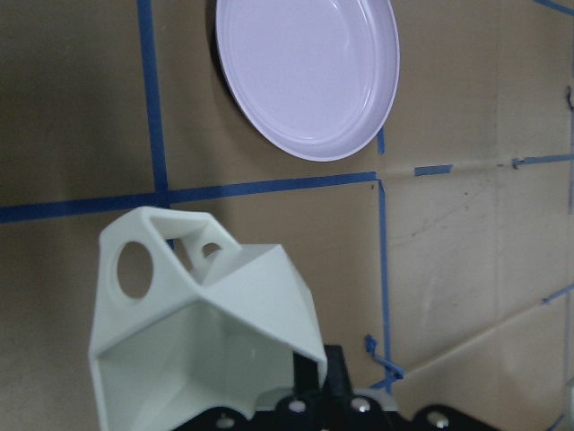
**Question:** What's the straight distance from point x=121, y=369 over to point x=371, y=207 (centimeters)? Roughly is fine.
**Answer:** 33 cm.

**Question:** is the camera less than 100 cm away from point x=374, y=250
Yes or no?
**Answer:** Yes.

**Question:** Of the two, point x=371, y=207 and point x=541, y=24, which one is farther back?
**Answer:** Point x=541, y=24.

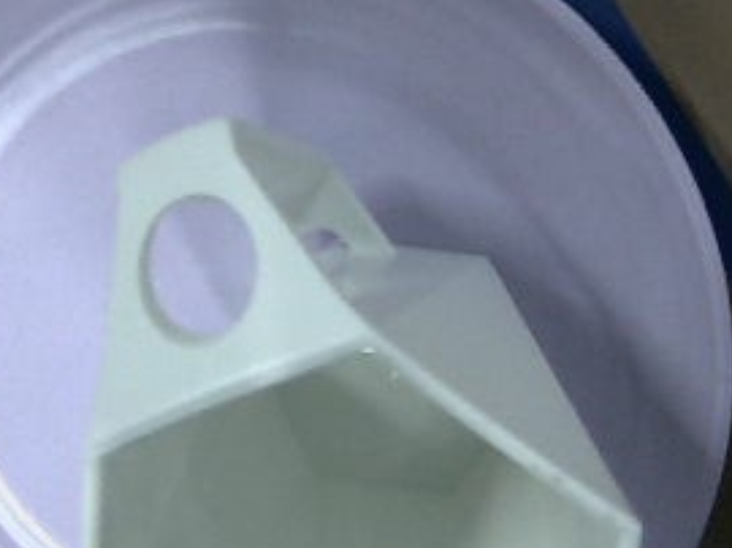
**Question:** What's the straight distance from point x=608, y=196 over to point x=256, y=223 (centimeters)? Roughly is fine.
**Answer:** 9 cm.

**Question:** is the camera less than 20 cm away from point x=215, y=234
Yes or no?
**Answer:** No.

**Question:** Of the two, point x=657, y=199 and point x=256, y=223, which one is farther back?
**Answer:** Point x=657, y=199.

